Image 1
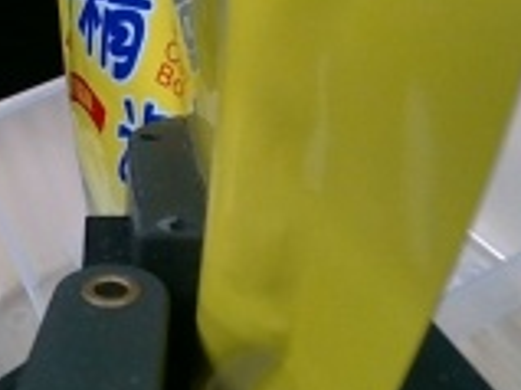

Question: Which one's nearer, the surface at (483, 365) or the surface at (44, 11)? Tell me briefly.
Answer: The surface at (483, 365), it seems.

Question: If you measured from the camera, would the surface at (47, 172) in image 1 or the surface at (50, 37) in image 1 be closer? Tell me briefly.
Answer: The closer one is the surface at (47, 172) in image 1.

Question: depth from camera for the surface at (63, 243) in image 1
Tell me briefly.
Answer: Roughly 33.7 centimeters from the viewpoint.

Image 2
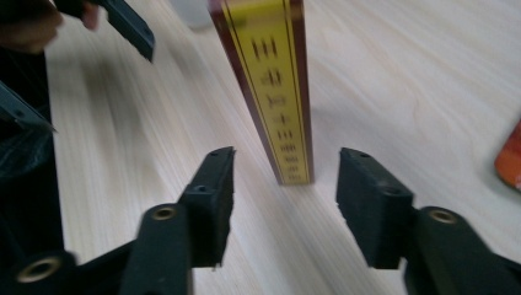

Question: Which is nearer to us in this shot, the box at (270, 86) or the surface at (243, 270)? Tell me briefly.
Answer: Looks like the box at (270, 86).

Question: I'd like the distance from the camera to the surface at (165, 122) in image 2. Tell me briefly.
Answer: Roughly 21.5 centimeters from the viewpoint.

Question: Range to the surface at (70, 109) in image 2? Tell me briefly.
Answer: It's about 25.1 centimeters away.

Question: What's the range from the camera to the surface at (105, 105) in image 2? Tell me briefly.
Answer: It's roughly 24.2 centimeters from the lens.

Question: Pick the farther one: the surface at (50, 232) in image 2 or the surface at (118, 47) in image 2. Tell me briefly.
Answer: That's the surface at (118, 47) in image 2.

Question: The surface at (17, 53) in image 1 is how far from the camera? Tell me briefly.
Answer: About 90.2 centimeters from the camera.

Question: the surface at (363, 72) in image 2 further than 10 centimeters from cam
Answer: Yes

